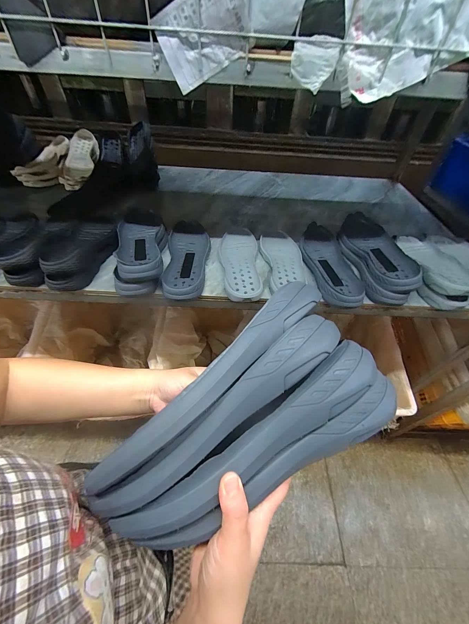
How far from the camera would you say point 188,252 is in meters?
0.67

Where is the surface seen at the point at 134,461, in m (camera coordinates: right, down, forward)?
(-0.081, 0.121, 0.199)

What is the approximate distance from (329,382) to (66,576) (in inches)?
9.53

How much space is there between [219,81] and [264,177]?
716mm

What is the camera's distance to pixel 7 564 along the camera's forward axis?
0.456 feet

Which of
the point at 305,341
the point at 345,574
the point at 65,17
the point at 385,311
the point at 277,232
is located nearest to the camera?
the point at 305,341

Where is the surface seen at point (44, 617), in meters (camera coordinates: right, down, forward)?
(-0.113, 0.182, 0.147)

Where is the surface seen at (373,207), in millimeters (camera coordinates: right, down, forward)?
(517, -390, 913)

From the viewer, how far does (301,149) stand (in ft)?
6.06

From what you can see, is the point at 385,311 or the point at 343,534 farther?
the point at 343,534

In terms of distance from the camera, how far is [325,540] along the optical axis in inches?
39.30

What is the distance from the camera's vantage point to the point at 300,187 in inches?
38.79

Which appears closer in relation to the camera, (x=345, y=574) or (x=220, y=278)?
(x=220, y=278)

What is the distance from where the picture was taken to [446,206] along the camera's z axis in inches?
43.50

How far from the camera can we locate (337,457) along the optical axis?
3.949 feet

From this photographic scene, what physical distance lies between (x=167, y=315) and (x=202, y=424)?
31.89 inches

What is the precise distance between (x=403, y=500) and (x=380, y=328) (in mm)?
790

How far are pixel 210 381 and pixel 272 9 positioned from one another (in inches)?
18.88

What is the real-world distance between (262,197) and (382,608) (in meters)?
1.58

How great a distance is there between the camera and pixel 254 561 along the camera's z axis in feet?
0.68

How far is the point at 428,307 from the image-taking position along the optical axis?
0.58m

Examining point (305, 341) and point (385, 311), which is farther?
point (385, 311)

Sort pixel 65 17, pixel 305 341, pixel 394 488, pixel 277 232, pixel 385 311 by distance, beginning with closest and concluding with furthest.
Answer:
1. pixel 305 341
2. pixel 65 17
3. pixel 385 311
4. pixel 277 232
5. pixel 394 488
